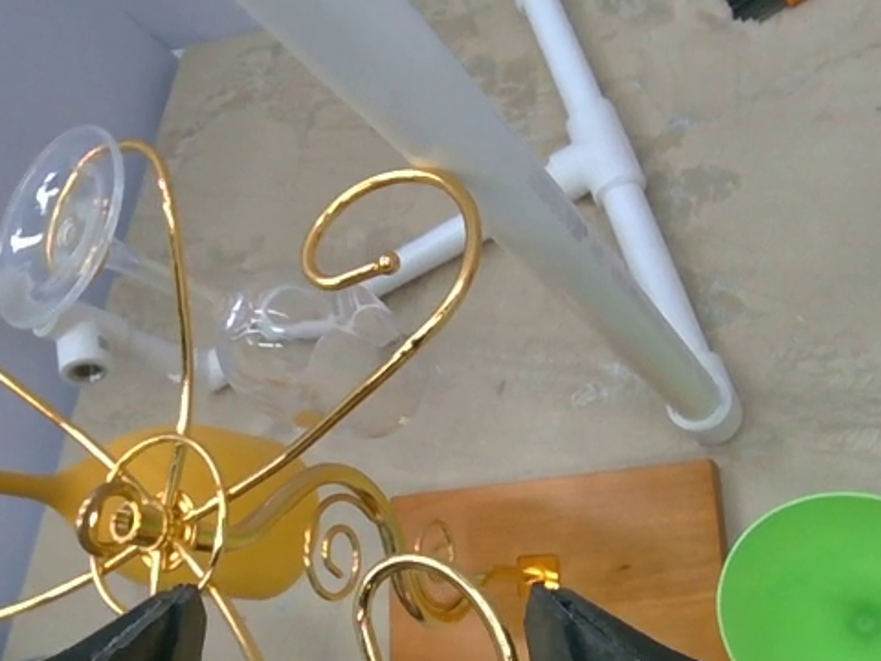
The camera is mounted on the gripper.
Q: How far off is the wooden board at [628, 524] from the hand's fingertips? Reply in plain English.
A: Distance is 343 mm.
